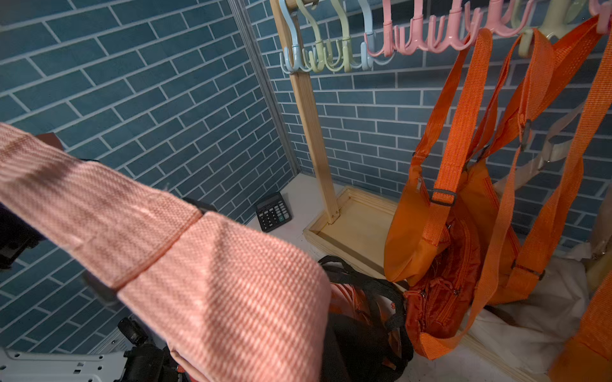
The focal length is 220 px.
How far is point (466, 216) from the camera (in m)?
0.428
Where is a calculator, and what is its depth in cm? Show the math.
Location: (272, 212)
Opposite edges: (257, 218), (286, 205)
Size in the image = sqrt((286 - 257)^2 + (218 - 205)^2) = 32 px
Actual size: about 11.7 cm
Distance from the camera = focal length * actual size / size in the image = 220 * 11.7 / 32 = 80.4 cm
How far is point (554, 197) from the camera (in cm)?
23.4
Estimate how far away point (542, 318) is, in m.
0.302
